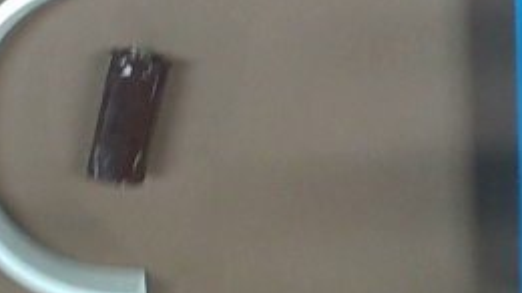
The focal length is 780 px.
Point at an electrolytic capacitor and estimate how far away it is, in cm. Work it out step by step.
Position in the image: (137, 73)
Opposite edges: (113, 181), (143, 48)
Size in pixels = sqrt((143 - 113)^2 + (181 - 48)^2) = 136 px
True size ≈ 6.4 cm
Depth = focal length * true size / size in pixels = 780 * 6.4 / 136 = 36.7 cm
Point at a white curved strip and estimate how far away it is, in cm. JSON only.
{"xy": [101, 289], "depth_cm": 38.0}
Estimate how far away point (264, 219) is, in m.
0.393
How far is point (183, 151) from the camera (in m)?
0.390
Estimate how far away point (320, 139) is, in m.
0.387
